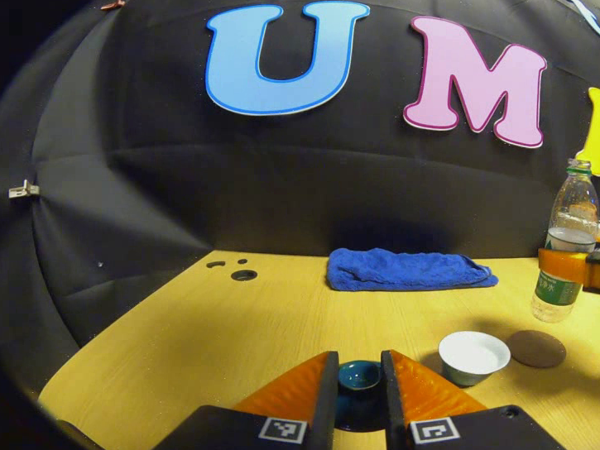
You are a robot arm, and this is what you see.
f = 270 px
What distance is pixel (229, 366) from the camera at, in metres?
Depth: 0.259 metres.
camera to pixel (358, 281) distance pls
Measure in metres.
Approximately 0.461 metres.
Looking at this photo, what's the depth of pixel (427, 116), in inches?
Maybe 16.9 inches.
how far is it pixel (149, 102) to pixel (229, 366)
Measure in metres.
I get 0.568 metres.
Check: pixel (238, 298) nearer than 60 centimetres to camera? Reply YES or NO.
YES
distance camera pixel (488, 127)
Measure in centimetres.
I'd estimate 41.4 centimetres.
